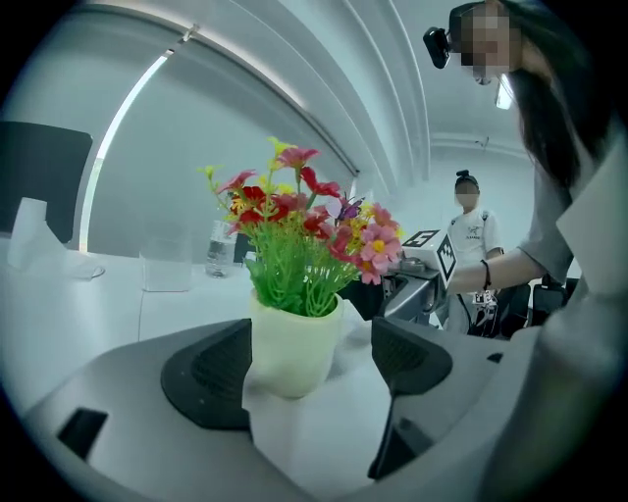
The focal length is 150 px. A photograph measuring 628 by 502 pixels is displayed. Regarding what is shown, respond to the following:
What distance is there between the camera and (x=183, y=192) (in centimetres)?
45.7

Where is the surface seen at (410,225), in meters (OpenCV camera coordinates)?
(1.306, -0.340, 1.802)

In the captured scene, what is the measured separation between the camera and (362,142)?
1.095 metres

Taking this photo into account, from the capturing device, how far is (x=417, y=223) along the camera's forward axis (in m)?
1.757

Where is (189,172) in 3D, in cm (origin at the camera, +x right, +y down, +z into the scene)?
(-51.1, -31.9, 45.6)

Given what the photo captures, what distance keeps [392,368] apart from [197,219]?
0.743 m

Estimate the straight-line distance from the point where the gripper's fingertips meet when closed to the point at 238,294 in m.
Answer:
0.233

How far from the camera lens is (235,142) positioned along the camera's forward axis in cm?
56.4

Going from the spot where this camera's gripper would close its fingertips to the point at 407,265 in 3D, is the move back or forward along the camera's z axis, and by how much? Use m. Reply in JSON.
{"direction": "forward", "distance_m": 0.075}

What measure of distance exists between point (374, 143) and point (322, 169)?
638 millimetres

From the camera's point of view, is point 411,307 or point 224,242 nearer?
point 411,307

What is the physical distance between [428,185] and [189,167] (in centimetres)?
250.4

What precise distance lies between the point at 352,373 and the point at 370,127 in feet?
5.018

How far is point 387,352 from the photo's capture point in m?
0.067

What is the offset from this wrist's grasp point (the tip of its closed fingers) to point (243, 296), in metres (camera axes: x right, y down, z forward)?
(-0.151, 0.041, 0.164)

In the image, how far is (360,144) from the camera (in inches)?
43.95

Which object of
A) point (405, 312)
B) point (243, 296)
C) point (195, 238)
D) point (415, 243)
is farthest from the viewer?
point (195, 238)

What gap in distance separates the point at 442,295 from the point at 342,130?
130.8cm

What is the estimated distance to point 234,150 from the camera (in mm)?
570

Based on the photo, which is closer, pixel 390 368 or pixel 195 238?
pixel 390 368

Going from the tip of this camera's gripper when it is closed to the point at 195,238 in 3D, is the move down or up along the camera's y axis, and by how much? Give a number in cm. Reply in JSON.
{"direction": "up", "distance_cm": 10.2}

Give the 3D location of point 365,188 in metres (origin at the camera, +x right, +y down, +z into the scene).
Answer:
(0.539, -0.653, 1.465)

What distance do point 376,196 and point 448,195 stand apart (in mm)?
1109

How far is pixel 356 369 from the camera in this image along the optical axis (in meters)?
0.149

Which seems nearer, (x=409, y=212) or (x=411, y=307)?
(x=411, y=307)

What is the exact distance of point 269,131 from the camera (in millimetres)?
675

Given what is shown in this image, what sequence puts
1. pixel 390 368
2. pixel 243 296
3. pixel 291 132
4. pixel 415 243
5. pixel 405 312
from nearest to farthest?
pixel 390 368, pixel 405 312, pixel 415 243, pixel 243 296, pixel 291 132
